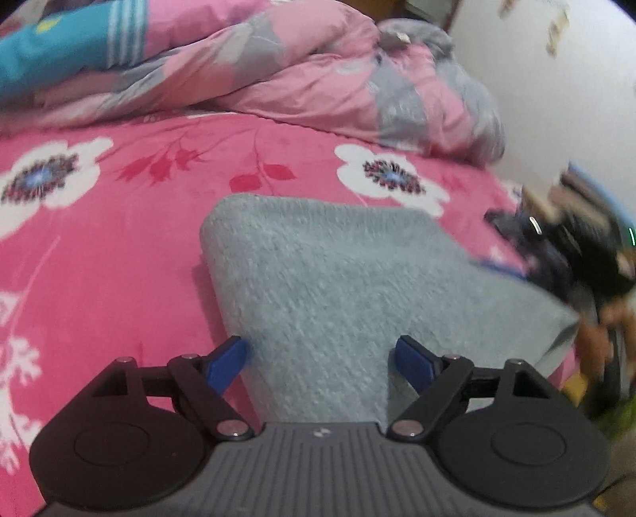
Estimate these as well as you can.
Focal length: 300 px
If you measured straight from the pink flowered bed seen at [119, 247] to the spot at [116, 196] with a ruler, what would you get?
9.4 centimeters
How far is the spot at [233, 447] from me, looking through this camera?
5.2 centimeters
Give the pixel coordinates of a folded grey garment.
[338, 275]
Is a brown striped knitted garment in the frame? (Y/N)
N
